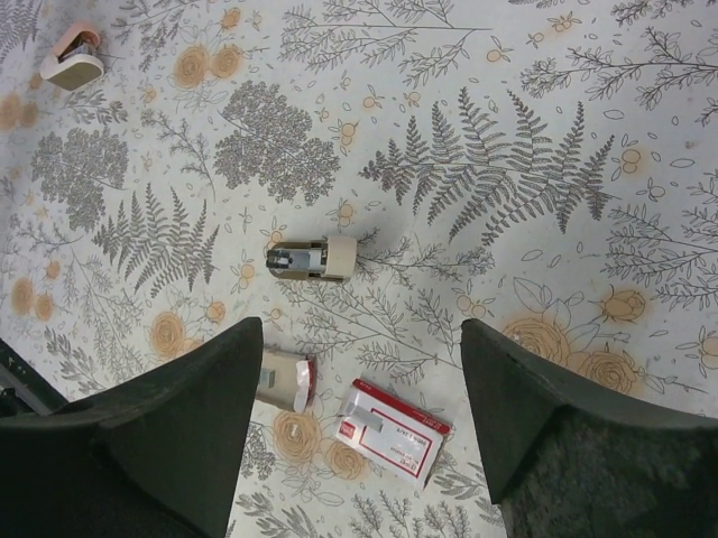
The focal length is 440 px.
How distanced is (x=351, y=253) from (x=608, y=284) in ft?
0.47

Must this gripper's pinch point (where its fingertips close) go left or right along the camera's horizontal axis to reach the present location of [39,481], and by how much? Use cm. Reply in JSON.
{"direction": "left", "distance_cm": 3.8}

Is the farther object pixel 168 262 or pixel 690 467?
pixel 168 262

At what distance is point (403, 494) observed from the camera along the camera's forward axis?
279mm

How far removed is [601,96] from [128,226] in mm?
391

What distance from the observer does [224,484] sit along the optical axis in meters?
0.11

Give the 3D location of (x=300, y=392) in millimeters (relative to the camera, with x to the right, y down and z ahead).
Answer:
(-44, 83, 306)

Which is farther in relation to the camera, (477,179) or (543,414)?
(477,179)

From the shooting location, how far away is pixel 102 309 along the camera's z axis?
408 mm

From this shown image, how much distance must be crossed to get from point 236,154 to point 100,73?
202 mm

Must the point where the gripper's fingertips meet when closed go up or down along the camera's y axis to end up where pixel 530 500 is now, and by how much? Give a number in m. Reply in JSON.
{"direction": "down", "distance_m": 0.027}

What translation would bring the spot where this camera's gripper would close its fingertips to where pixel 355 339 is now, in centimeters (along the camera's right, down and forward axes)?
(-0.5, 2.6, 15.3)

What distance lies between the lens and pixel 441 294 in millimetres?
280

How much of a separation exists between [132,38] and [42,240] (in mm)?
227

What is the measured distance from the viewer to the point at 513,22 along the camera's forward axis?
10.88 inches

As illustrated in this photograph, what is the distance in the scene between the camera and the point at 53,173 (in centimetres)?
45.8

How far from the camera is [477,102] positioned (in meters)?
0.28

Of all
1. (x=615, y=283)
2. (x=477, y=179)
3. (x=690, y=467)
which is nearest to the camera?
(x=690, y=467)

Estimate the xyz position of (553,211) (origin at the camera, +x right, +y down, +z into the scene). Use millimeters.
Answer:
(112, -37, 257)

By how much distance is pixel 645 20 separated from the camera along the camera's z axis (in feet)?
0.81

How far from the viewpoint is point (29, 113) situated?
48.4cm

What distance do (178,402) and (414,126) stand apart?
0.26 m

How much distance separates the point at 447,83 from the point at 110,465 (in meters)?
0.29

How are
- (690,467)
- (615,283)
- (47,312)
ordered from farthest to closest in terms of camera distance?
1. (47,312)
2. (615,283)
3. (690,467)

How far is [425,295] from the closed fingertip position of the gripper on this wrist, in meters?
0.14

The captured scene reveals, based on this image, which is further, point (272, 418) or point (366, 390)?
point (272, 418)

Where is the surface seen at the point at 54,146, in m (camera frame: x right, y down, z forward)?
(-0.327, -0.136, 0.461)
